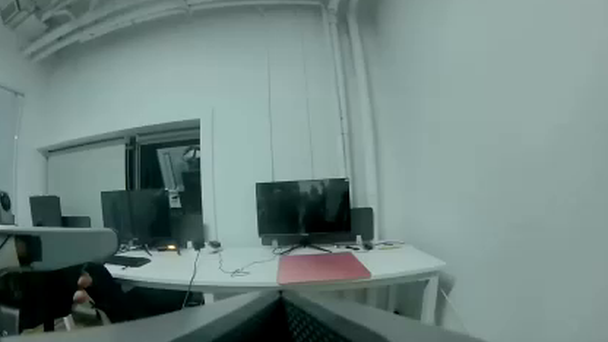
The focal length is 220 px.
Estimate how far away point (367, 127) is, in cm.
162.7
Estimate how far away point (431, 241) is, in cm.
124.0
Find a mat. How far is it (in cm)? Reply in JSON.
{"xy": [323, 268], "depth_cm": 109.9}
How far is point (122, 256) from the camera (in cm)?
124.9
